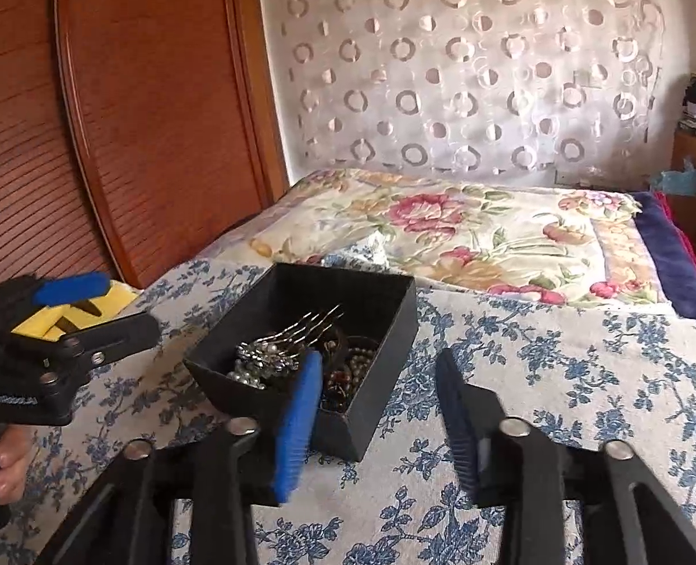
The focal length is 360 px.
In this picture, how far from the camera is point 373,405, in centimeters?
The camera sees point 373,405 at a depth of 20.9 centimeters.
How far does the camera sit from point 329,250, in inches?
The depth of point 329,250 is 40.9 inches.
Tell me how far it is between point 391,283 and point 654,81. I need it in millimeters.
The direct distance between point 391,283 and point 654,81 works out to 2091 millimeters.
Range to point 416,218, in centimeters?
The distance from the camera to point 416,218 is 113.7 centimeters.
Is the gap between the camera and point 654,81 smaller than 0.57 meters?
No
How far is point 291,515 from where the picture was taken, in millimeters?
From where the picture was taken, point 291,515 is about 179 millimeters away.
